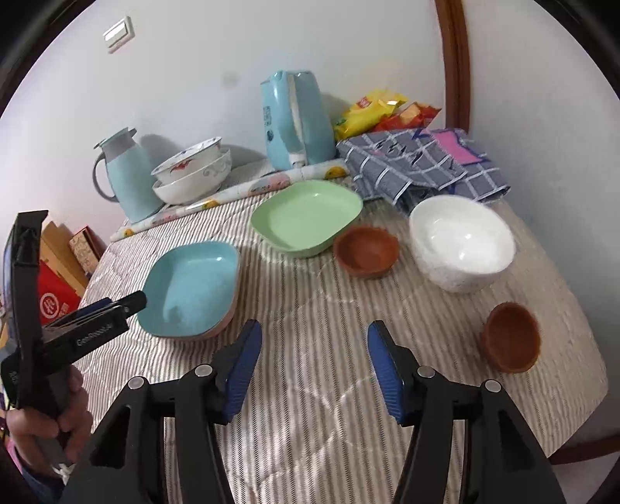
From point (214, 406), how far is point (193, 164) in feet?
1.520

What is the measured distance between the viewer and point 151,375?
8.73 inches

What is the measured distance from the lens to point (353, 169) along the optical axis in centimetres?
36.8

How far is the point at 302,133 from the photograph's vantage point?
396 mm

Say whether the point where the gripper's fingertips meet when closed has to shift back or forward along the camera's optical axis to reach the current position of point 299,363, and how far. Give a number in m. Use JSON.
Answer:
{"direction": "forward", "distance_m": 0.087}

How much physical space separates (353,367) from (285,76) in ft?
1.369

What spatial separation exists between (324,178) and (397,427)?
0.397m

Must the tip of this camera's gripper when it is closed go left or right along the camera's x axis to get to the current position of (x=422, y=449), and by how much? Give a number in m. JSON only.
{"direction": "right", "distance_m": 0.025}

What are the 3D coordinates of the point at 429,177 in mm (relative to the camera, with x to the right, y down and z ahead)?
(183, -139, 335)

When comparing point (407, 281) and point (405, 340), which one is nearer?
point (405, 340)

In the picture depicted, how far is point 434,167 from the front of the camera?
0.342 metres

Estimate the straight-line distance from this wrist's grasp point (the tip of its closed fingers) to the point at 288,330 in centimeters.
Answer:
12.1

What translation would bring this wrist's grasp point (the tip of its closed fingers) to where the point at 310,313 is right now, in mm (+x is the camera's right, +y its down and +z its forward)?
(-6, 16, 121)

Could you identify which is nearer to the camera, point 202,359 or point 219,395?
point 219,395

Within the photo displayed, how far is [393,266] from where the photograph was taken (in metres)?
0.273

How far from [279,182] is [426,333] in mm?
348

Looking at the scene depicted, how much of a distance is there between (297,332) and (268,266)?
10.6 cm

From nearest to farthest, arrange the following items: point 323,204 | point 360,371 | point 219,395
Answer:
1. point 219,395
2. point 360,371
3. point 323,204

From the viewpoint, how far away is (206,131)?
49.4 cm

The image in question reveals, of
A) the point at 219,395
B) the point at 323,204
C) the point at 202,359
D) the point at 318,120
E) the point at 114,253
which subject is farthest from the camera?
the point at 114,253

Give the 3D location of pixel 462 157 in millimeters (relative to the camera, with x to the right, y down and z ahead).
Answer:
(262, -188, 333)

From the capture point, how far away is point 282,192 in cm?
37.2

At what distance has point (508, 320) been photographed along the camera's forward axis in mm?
174

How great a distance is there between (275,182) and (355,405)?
37.7cm

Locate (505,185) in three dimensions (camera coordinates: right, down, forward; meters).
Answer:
(0.314, -0.131, 0.286)

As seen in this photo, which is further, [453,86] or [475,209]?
[453,86]

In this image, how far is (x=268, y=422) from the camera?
180 mm
